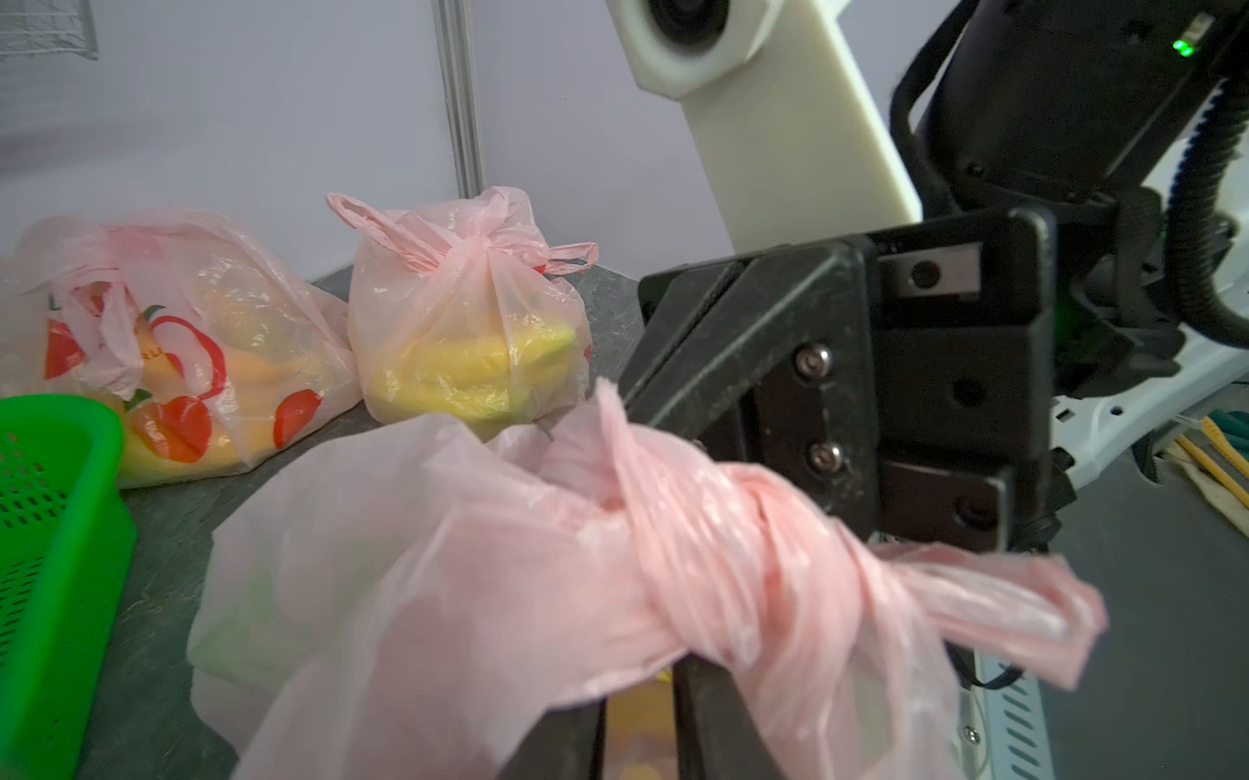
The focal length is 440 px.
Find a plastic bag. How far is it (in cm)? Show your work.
Location: (470, 334)
Edge pixels: (350, 318), (583, 308)
Size in pixels = √((583 - 350)² + (318 - 308)²) = 233 px
Actual size ≈ 20.1 cm
Distance = focal length · actual size / size in pixels = 440 · 20.1 / 233 = 38.0 cm
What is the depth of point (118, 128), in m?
0.408
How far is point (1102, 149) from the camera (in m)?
0.102
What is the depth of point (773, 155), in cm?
10.1
